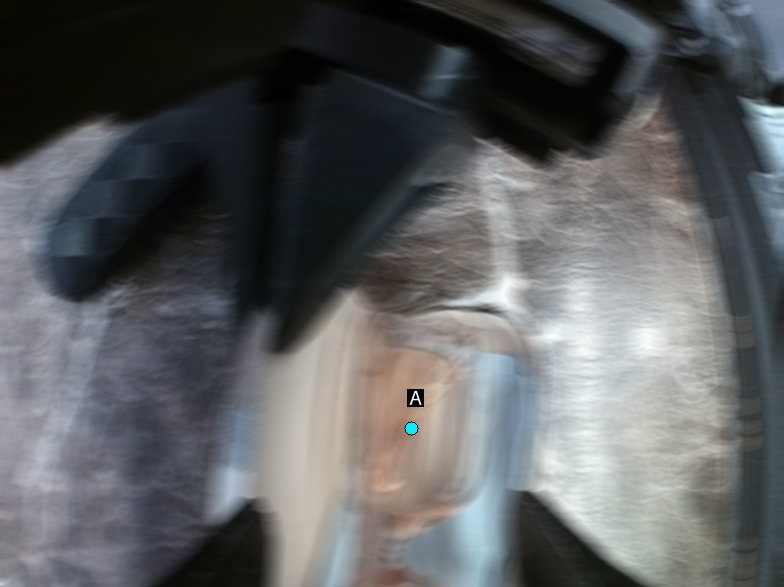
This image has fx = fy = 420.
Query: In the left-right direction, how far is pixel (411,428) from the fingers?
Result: 7 millimeters right
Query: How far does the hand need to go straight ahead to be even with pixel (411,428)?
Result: 46 millimeters
